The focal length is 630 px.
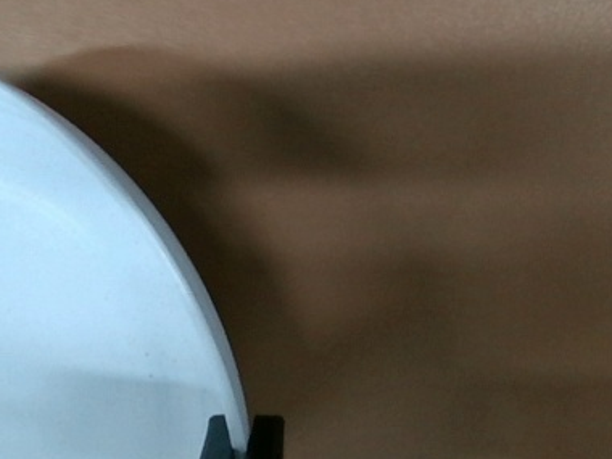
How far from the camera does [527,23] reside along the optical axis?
0.142 m

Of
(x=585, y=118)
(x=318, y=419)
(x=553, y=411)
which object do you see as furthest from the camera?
(x=318, y=419)

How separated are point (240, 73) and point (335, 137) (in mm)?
32

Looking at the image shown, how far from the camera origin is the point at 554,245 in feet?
0.504

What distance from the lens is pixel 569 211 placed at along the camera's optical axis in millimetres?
150

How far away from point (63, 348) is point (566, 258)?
0.488 ft

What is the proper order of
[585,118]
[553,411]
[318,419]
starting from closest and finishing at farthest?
[585,118]
[553,411]
[318,419]

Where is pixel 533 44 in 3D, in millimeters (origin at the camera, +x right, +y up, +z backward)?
(52, 42, -143)

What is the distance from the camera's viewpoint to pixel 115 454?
19.6 centimetres

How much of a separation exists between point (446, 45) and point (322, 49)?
0.031 meters

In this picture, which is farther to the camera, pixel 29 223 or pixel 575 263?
pixel 29 223

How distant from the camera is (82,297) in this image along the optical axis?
0.609 ft

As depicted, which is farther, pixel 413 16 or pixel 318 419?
pixel 318 419

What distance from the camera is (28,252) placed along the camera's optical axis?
189 millimetres

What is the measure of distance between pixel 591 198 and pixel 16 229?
0.527 ft

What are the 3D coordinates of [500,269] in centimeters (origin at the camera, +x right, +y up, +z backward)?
(4.9, -1.0, -16.0)

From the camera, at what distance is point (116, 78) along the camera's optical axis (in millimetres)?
184

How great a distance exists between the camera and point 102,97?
0.616 ft

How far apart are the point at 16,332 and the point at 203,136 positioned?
91 millimetres

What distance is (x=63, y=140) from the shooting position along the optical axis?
0.142 meters

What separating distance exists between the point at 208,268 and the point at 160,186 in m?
0.029

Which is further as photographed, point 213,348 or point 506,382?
point 506,382

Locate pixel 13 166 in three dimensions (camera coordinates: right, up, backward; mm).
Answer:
(-85, 18, -178)
